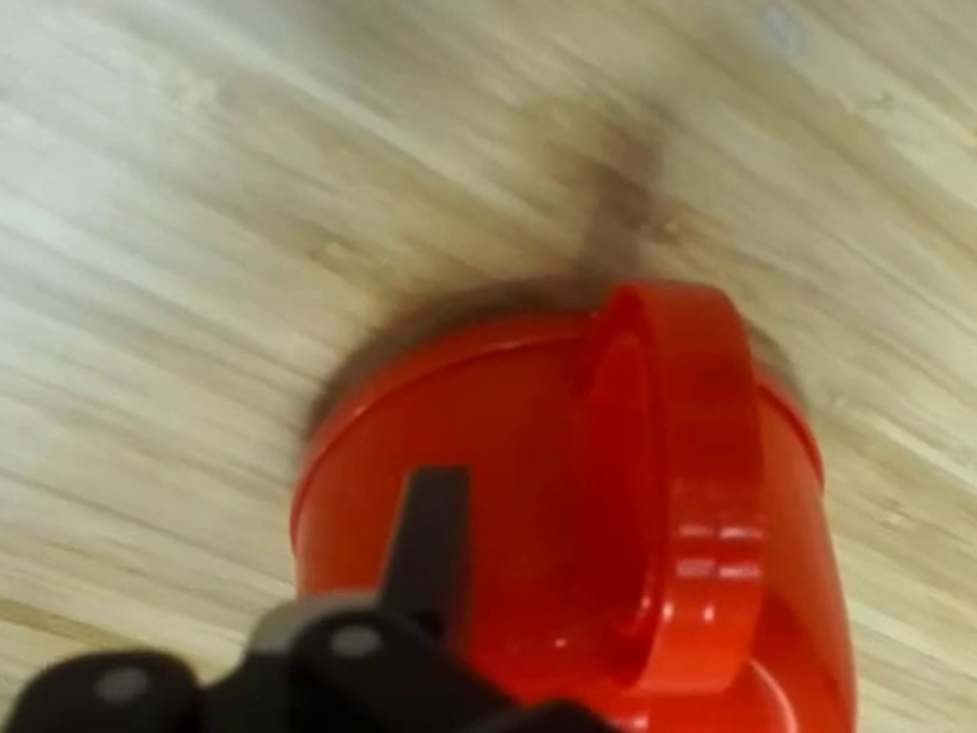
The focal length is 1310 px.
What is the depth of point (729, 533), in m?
0.18
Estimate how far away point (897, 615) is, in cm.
34.3
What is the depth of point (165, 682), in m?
0.11
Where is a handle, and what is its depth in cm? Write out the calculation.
Pixel: (673, 451)
Endpoints: (658, 283), (693, 693)
Span in pixels = √((693 - 658)² + (693 - 283)²) = 411 px
True span ≈ 6.1 cm
Depth = focal length × true span / span in pixels = 1310 × 6.1 / 411 = 19.4 cm
